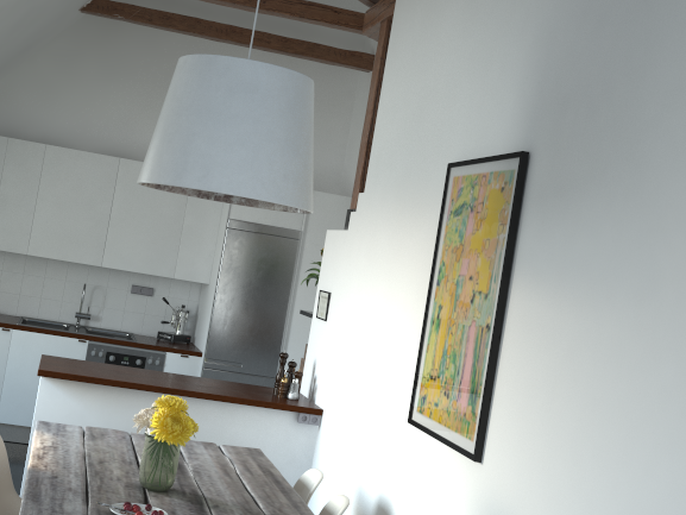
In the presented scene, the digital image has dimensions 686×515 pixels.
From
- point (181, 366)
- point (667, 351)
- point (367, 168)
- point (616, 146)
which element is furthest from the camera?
point (181, 366)

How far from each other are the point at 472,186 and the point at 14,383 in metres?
4.93

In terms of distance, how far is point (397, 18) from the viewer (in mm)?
6137

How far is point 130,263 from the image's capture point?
28.1 ft

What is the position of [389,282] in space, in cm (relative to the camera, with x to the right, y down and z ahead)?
(24, 13, 547)

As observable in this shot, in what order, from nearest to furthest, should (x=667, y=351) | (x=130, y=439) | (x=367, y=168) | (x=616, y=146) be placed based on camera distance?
1. (x=667, y=351)
2. (x=616, y=146)
3. (x=130, y=439)
4. (x=367, y=168)

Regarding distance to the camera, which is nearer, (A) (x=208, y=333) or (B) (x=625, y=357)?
(B) (x=625, y=357)

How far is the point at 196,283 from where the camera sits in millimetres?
9158

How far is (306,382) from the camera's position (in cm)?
683

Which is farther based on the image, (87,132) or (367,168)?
(87,132)

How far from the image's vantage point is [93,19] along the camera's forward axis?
29.1ft

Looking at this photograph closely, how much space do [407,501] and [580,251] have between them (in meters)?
1.68

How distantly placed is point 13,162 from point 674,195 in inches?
252

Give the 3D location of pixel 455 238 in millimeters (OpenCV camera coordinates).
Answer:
(482, -82, 4560)

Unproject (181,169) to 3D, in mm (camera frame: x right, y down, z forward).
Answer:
(-589, -320, 3802)

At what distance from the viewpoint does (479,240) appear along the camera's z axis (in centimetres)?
430

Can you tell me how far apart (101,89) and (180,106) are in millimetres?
5304

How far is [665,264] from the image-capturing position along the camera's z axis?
3.03m

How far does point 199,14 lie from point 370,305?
4.35m

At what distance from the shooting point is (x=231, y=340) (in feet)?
27.8

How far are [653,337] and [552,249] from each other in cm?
76

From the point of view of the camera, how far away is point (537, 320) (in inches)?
147

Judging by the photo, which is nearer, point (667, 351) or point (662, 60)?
point (667, 351)
